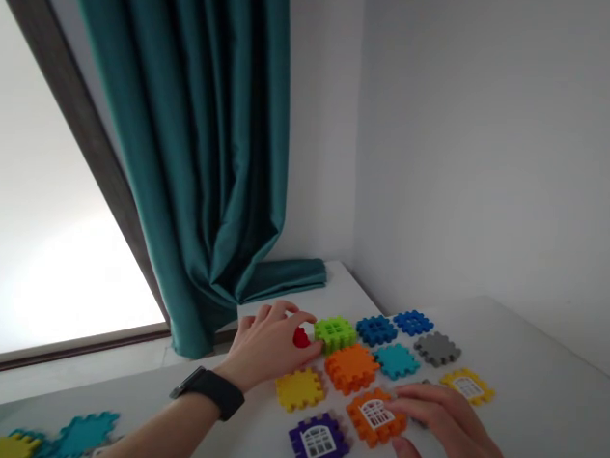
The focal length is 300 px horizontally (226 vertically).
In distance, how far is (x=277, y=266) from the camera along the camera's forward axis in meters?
1.16

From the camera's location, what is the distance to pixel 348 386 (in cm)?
38.0

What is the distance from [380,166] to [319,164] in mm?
224

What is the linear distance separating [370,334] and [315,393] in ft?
0.42

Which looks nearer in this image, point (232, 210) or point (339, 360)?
point (339, 360)

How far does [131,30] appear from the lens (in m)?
0.55

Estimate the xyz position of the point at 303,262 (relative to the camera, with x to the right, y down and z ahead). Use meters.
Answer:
(-0.001, 0.170, 1.159)

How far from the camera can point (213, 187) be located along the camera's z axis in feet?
2.64

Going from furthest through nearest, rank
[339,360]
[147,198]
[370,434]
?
[147,198]
[339,360]
[370,434]

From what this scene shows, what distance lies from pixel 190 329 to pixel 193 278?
282 millimetres

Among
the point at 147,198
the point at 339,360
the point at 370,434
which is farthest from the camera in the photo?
the point at 147,198

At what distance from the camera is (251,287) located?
1.04 m

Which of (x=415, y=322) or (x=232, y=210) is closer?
(x=415, y=322)

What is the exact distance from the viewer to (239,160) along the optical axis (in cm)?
71.5

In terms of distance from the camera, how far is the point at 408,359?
41.1 cm

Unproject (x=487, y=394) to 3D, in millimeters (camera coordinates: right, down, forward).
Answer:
(227, 274, 356)

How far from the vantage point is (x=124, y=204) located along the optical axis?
2.975ft

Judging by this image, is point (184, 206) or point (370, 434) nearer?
point (370, 434)

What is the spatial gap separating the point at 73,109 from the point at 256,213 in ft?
1.72

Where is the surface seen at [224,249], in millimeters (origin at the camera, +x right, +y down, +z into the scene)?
(-217, 72, 856)

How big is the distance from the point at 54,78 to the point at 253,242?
0.70 m

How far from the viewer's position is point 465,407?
233 mm

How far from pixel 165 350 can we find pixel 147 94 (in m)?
1.32
